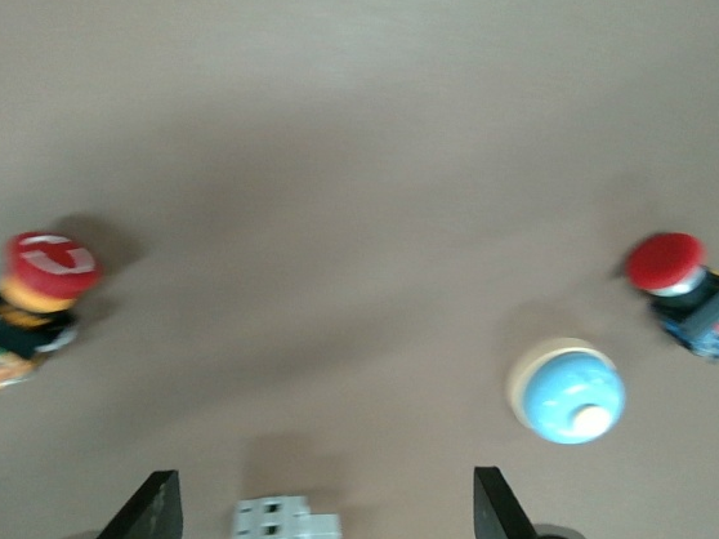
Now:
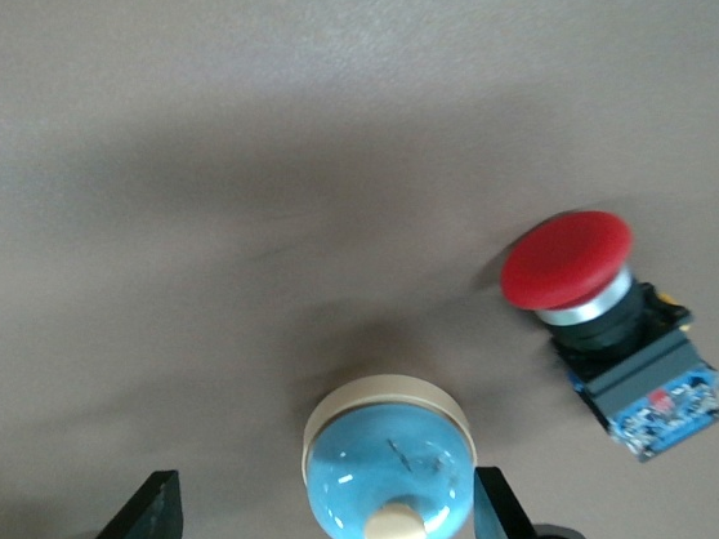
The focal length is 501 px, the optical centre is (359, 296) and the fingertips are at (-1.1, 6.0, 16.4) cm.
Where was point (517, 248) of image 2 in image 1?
[632, 253]
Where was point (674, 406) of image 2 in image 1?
out of view
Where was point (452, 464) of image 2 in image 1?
[612, 381]
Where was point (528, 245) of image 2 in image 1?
[640, 254]
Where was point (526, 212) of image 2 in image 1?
[634, 234]
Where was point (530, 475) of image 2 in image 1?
[642, 384]
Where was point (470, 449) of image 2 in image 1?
[613, 373]
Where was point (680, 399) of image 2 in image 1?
out of view
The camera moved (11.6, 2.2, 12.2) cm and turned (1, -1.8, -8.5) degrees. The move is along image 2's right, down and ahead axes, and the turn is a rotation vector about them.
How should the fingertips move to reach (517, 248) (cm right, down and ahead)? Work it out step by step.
Same point in image 1: (632, 253)
Lens distortion: small
Without the rotation = (632, 253) rotated by (-1, 1.8, 8.5) degrees = (655, 304)
Disparity in x = 655 - 517 = 138 px
Pixels from centre = 655 - 359 = 296 px
Depth = (focal length * move right - pixels from centre * move ahead) / disparity = (501 * 11.6 - 296 * 12.2) / 138 = (5811.6 - 3611.2) / 138 = 2200.4 / 138 = 15.9 cm
Right of the camera = (x - centre x) * depth / focal length = (517 - 359) * 15.9 / 501 = 5.0 cm
Down from the camera = (y - centre y) * depth / focal length = (248 - 296) * 15.9 / 501 = -1.5 cm
From the fingertips = (right, down, depth) - fingertips = (5.0, -1.5, 15.9) - (-1.1, 6.0, 16.4) = (6.1, -7.5, -0.5) cm
Between the fingers? no
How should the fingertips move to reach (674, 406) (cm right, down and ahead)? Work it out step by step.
Same point in image 1: out of view, so can't triangulate
Depth by eye ≈ 15.2 cm
Right of the camera ≈ 9.7 cm
Down from the camera ≈ 3.4 cm
From the fingertips = (right, down, depth) - fingertips = (9.7, 3.4, 15.2) - (-1.1, 6.0, 16.4) = (10.8, -2.6, -1.2) cm
Between the fingers? no
